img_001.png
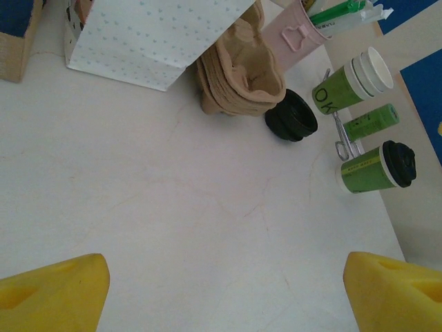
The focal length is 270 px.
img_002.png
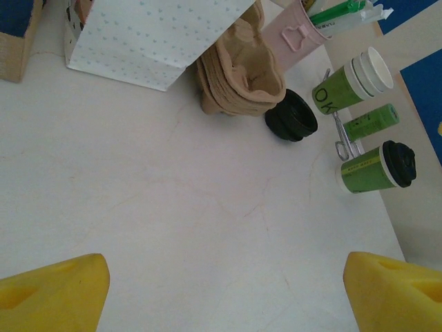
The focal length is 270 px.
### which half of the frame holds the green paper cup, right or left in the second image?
right

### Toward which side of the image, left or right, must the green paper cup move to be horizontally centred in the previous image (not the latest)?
left

